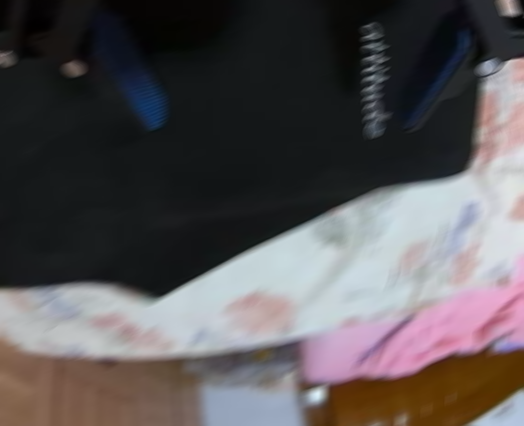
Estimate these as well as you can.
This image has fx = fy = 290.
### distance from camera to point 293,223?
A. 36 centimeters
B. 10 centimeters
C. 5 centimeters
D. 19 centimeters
D.

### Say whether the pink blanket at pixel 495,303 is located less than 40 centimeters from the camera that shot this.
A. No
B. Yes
A.

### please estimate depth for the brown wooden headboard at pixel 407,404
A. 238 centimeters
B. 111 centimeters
B.

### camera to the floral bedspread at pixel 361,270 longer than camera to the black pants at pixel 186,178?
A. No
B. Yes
B.

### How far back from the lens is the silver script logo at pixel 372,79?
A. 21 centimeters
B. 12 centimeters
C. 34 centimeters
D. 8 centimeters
B.

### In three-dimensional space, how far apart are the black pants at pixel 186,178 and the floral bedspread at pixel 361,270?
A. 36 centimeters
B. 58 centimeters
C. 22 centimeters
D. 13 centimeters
C.

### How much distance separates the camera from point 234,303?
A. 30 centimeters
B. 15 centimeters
A.

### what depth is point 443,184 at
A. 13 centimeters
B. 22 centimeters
B.

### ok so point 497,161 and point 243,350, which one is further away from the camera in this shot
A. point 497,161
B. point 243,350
B.

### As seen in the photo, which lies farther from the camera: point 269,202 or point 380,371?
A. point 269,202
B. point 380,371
B.

